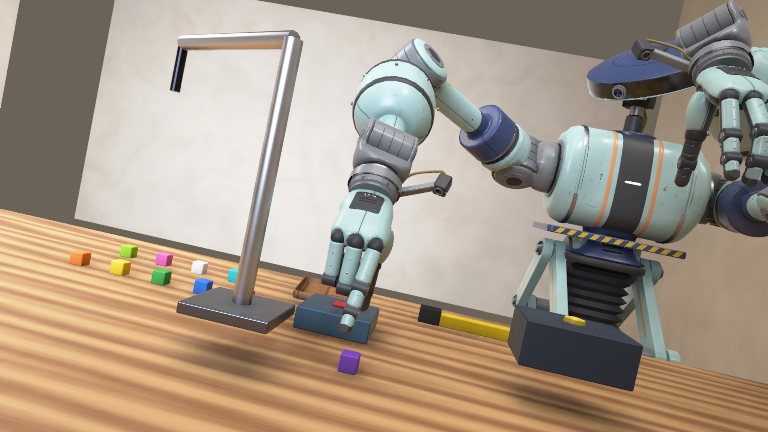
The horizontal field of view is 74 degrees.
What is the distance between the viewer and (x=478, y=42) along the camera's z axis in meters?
5.169

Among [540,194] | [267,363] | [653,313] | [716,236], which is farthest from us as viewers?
[540,194]

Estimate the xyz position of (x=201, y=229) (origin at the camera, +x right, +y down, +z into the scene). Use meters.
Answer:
(-1.971, 0.146, 5.513)

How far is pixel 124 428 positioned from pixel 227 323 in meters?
0.135

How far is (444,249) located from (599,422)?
4702 millimetres

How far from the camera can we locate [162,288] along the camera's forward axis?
723 millimetres

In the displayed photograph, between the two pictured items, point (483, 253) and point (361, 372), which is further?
point (483, 253)

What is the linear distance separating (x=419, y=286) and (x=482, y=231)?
33.74 inches

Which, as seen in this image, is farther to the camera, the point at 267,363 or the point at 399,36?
the point at 399,36

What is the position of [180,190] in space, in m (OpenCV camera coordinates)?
(-2.206, -0.276, 5.532)

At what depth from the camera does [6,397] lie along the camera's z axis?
0.356m

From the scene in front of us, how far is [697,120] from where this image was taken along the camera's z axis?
1.910 feet

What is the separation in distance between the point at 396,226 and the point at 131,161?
2994 millimetres

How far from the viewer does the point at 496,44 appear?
515.0 cm

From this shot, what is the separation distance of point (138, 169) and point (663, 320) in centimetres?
516.4

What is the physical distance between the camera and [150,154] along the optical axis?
18.253 feet

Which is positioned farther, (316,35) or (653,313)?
(316,35)

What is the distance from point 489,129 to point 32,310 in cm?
80.8

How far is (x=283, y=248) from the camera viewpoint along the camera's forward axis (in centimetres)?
541.8

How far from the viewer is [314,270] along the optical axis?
5385 mm

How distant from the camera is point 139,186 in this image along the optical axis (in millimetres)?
5582

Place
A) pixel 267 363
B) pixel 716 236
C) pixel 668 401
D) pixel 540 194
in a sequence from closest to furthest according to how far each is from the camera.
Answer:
pixel 267 363 → pixel 668 401 → pixel 716 236 → pixel 540 194

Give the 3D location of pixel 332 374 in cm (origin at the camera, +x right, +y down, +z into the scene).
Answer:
(-5.3, 16.4, 52.8)
